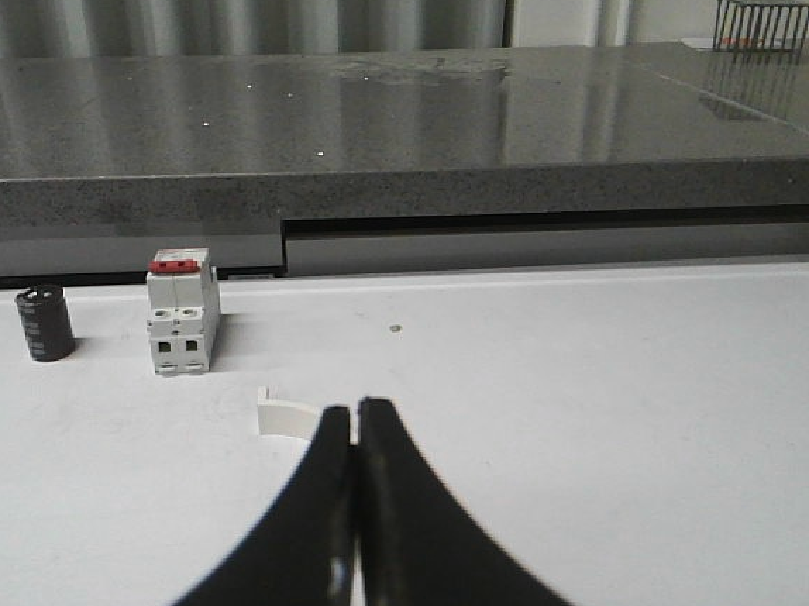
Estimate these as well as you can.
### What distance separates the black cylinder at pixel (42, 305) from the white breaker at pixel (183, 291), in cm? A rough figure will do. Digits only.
9

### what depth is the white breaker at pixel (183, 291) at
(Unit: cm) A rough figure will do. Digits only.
46

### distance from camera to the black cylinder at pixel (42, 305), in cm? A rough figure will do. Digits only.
46

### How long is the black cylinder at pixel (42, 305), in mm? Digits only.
53

